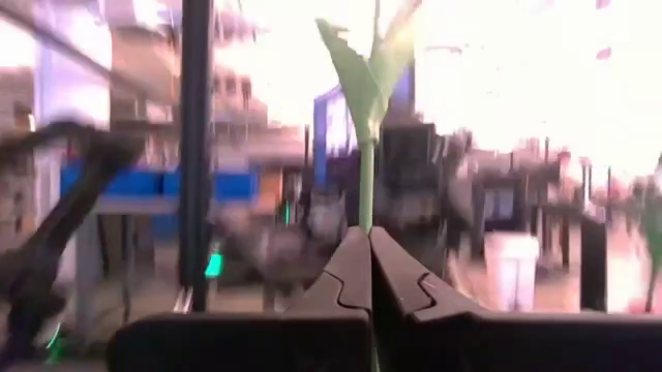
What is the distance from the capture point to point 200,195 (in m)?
0.48

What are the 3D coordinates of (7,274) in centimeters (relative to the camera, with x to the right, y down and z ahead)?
(-45.8, 12.2, 46.5)

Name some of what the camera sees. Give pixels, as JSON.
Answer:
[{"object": "long green-stemmed artificial flower", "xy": [364, 94]}]

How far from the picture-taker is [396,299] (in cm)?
6.7

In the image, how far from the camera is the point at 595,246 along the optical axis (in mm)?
2410

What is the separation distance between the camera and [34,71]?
2889mm

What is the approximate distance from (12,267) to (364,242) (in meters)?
0.61

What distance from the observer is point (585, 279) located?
7.928 ft

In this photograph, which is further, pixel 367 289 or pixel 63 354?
pixel 63 354

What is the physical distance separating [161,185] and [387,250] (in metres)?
2.14

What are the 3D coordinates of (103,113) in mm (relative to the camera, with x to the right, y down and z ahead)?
(-2140, -693, 3077)

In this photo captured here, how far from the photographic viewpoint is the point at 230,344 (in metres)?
0.03

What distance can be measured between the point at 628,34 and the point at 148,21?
4.16 meters

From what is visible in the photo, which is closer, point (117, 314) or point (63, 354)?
point (63, 354)

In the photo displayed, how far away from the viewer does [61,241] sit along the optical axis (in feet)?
1.71

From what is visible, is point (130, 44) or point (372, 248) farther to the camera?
point (130, 44)

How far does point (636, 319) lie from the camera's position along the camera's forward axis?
35mm
